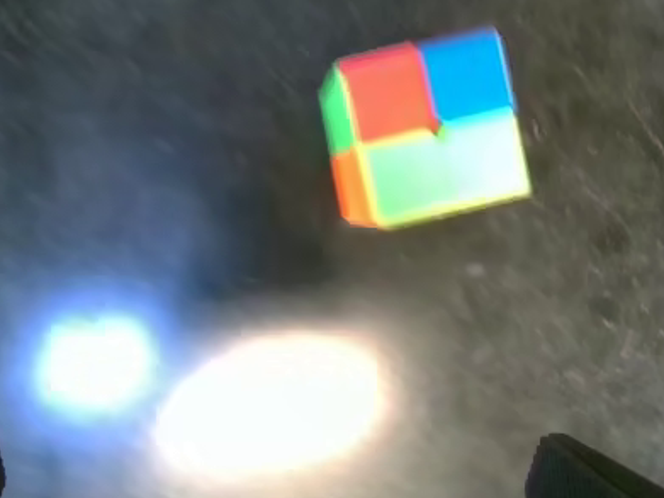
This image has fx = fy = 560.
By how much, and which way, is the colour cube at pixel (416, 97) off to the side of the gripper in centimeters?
4.4 cm to the right.
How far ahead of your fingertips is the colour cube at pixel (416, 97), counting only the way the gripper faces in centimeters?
10.0 cm.
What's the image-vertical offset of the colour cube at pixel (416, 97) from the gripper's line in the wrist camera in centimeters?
3.9 cm up.
